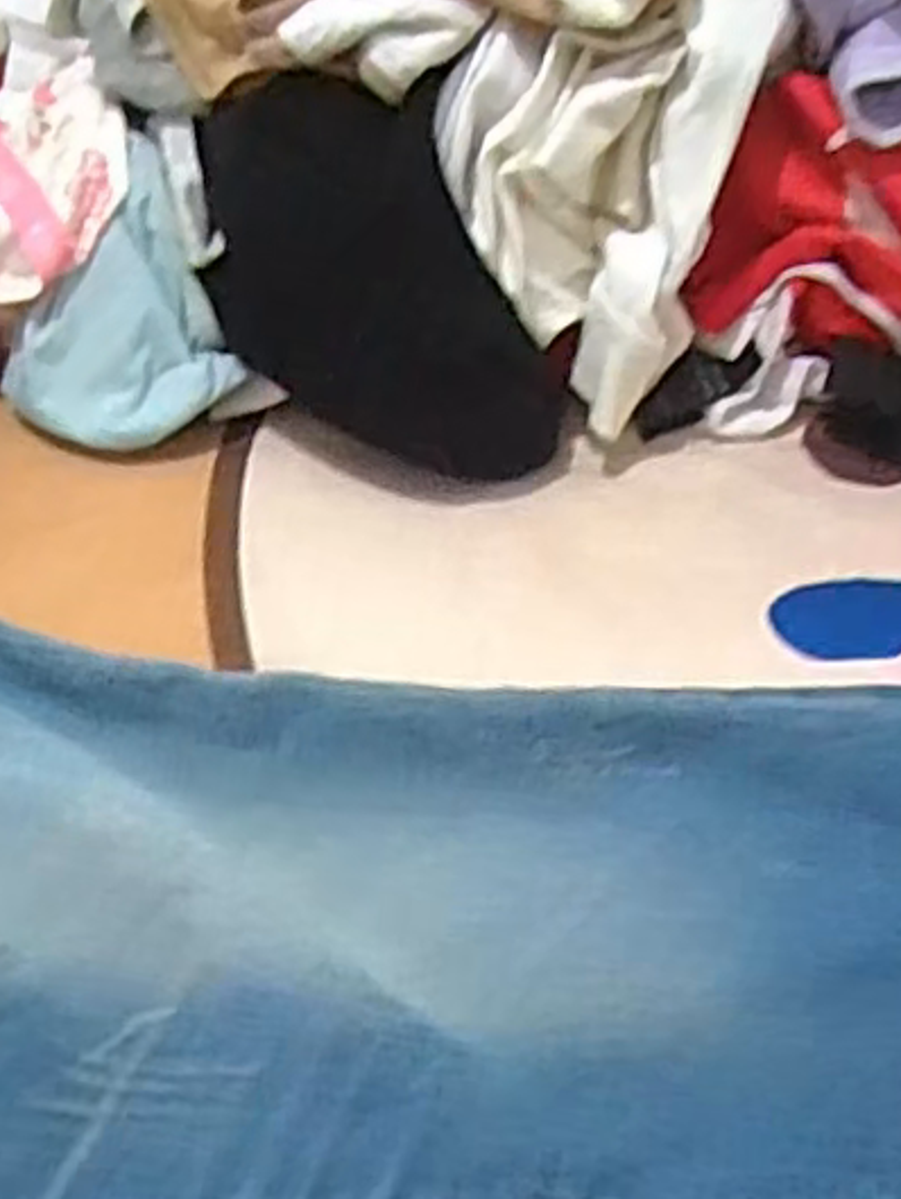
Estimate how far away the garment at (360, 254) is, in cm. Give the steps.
Opposite edges: (294, 71), (460, 480)
True span ≈ 18.2 cm
Span in the image = √((460 - 294)² + (480 - 71)²) = 441 px
Focal length ≈ 1330 px
Distance from the camera = focal length × true span / span in the image = 1330 × 18.2 / 441 = 54.9 cm
